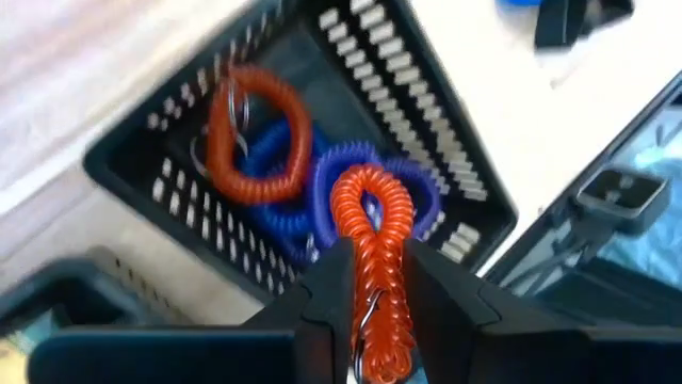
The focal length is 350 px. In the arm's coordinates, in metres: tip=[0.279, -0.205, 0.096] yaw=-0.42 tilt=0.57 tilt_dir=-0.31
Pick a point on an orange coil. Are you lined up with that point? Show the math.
Orange coil: pixel (252, 191)
Where the gripper would land: (299, 208)
Offset right in the image ≈ -0.020 m
Offset up in the image ≈ 0.010 m
Image right, in the arm's axes = (cos(yaw), sin(yaw)) = (cos(-0.42), sin(-0.42)) = (0.913, -0.408)
Image up, in the arm's axes = (-sin(yaw), cos(yaw)) = (0.408, 0.913)
Move = offset right * image right + offset up * image up = -0.020 * (0.913, -0.408) + 0.010 * (0.408, 0.913) = (-0.014, 0.017) m
Target = tip + move = (0.279, -0.205) + (-0.014, 0.017) = (0.265, -0.188) m
Distance to move = sqrt((-0.014)^2 + 0.017^2) = 0.022 m
Lined up (within 0.02 m)? 0.022 >= 0.02, so no
